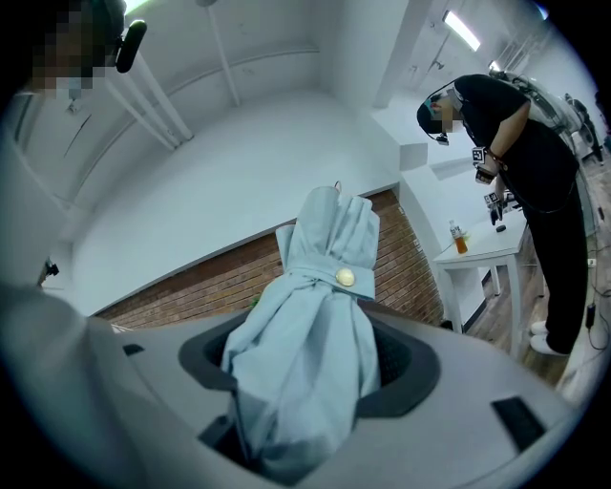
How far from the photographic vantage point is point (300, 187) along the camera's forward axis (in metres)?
1.00

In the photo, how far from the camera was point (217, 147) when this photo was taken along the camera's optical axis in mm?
1099

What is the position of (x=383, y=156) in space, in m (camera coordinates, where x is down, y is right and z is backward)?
(-0.747, 0.691, -1.071)

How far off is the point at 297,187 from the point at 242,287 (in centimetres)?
83.1

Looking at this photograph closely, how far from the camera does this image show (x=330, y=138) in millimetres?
1130

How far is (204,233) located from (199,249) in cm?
12.5

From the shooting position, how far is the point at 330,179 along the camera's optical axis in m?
1.03

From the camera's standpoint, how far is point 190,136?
1109mm

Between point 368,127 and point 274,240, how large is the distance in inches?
50.73

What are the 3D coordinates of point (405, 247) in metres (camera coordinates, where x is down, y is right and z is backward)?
(0.058, 0.836, -1.058)

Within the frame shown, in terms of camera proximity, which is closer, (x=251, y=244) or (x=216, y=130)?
(x=251, y=244)

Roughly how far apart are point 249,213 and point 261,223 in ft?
0.39

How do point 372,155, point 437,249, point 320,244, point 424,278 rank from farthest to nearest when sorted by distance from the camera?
point 372,155 > point 424,278 > point 437,249 > point 320,244

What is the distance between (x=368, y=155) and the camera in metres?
1.10

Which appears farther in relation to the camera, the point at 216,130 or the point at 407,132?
the point at 216,130

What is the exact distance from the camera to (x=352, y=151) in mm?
1100

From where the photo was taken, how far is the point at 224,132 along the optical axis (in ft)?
3.76

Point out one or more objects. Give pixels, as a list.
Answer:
- fabric (308,349)
